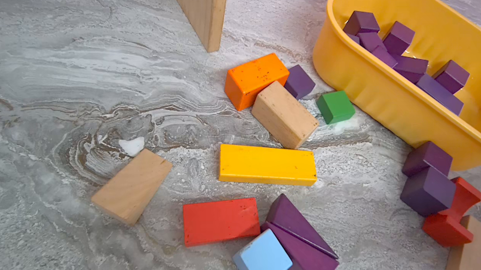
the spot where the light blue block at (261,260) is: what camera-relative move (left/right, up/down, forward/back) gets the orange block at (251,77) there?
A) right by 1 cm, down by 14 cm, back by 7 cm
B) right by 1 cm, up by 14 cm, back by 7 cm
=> A) right by 1 cm, down by 14 cm, back by 7 cm
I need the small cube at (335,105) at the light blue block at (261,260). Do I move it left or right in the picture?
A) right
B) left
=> B) left
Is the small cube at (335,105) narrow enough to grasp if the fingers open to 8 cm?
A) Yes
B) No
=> A) Yes
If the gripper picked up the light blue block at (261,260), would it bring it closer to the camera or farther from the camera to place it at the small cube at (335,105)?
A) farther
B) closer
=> A) farther
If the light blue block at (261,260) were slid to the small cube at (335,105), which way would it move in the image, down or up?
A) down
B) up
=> B) up
